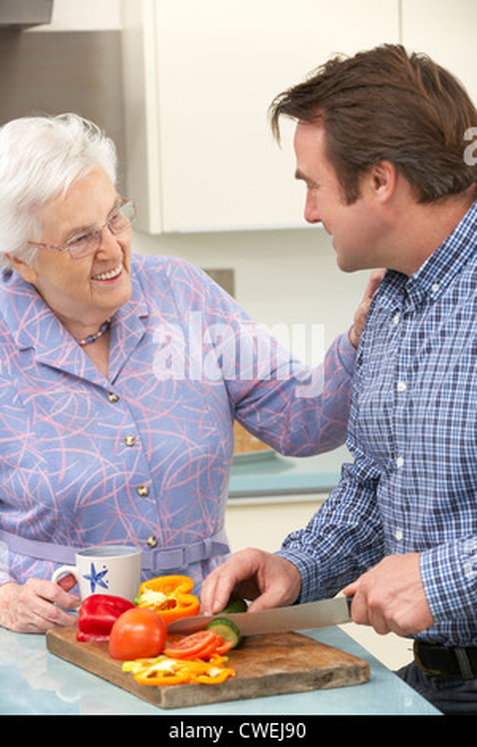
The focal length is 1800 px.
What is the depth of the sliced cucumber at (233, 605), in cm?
205.7
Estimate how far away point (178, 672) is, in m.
1.851
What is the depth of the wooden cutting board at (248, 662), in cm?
188.0
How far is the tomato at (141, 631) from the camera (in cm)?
190.7
